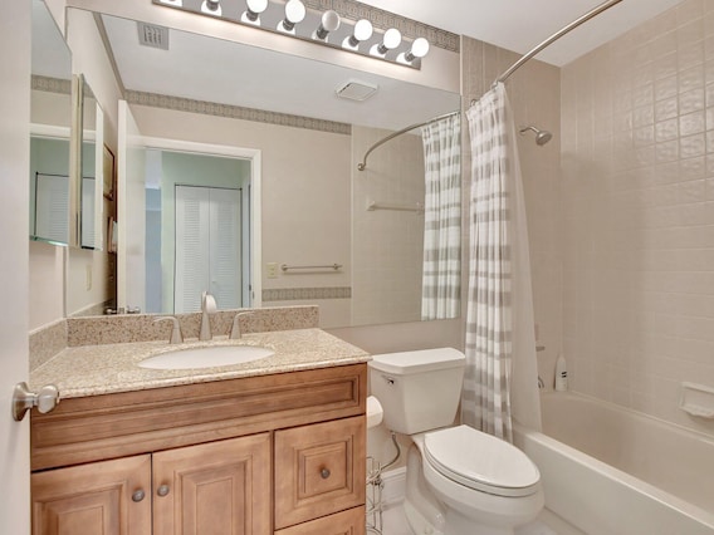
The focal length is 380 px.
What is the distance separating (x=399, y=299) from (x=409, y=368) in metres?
0.42

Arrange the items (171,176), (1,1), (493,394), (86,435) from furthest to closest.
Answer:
(493,394)
(171,176)
(86,435)
(1,1)

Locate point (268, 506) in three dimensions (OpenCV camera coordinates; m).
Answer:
(-0.25, 0.68, 1.10)

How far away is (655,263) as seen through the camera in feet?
6.36

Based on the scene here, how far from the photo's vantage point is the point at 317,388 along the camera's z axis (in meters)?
1.17

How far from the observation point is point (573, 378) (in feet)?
7.76

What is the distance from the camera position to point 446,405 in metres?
1.78

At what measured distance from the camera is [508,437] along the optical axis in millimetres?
1796

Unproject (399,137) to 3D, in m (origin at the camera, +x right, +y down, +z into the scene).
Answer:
(0.22, -0.67, 1.97)

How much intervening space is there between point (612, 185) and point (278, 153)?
1879 mm

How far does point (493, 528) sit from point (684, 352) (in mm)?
1316

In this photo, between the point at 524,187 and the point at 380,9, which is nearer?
the point at 380,9

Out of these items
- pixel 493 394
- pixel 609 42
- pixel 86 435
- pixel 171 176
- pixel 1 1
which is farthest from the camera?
pixel 609 42

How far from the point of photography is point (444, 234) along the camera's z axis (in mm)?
2073

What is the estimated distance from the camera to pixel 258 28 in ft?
5.42

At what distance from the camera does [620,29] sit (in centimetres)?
206

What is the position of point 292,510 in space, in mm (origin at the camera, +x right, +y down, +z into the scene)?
(-187, 710, 1132)

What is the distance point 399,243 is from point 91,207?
129 cm

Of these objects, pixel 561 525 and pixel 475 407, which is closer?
pixel 561 525

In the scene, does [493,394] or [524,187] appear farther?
[524,187]

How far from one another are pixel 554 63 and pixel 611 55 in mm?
338

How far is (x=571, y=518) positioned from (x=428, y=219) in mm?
1484

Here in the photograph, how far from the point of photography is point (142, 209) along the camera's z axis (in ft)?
4.93
